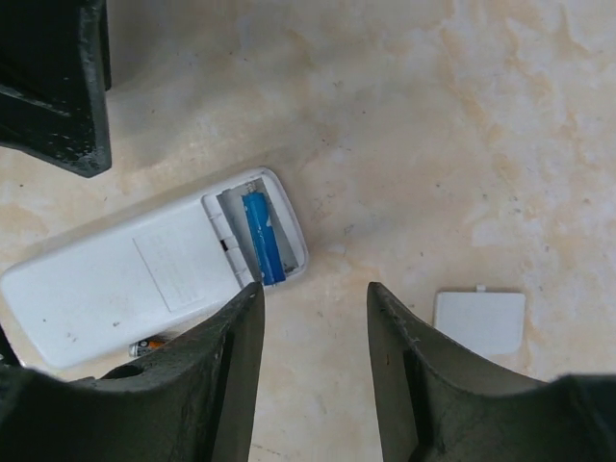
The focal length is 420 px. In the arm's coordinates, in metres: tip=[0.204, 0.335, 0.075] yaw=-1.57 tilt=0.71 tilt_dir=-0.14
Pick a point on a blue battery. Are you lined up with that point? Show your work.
Blue battery: at (257, 216)
Going straight down, the gripper lands at: (305, 259)
Error right in the picture ≈ -0.022 m
Error up in the picture ≈ 0.021 m
Picture right, in the arm's axes = (cos(yaw), sin(yaw)) = (cos(-1.57), sin(-1.57)) = (0.001, -1.000)
Picture up, in the arm's axes = (-sin(yaw), cos(yaw)) = (1.000, 0.001)
Move = error right * picture right + error up * picture up = -0.022 * (0.001, -1.000) + 0.021 * (1.000, 0.001) = (0.021, 0.022) m
New position = tip + move = (0.204, 0.335) + (0.021, 0.022) = (0.225, 0.357) m
Distance to move = sqrt(0.021^2 + 0.022^2) = 0.030 m
Lined up (within 0.02 m)? 0.030 >= 0.02, so no
